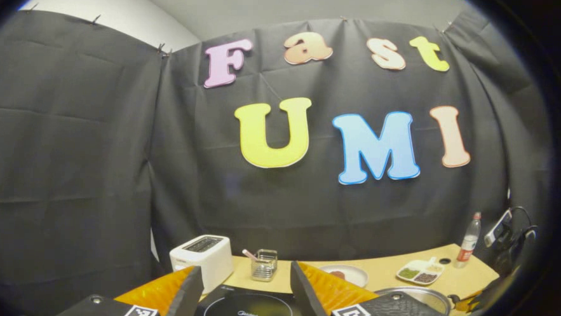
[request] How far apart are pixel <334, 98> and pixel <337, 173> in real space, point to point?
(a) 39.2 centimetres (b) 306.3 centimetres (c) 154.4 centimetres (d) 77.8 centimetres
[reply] a
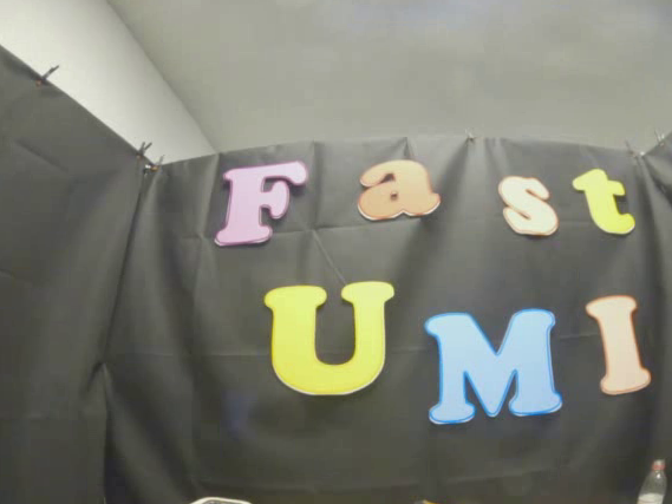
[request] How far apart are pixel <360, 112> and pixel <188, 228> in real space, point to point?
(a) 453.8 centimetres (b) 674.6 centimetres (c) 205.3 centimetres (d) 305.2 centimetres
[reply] c
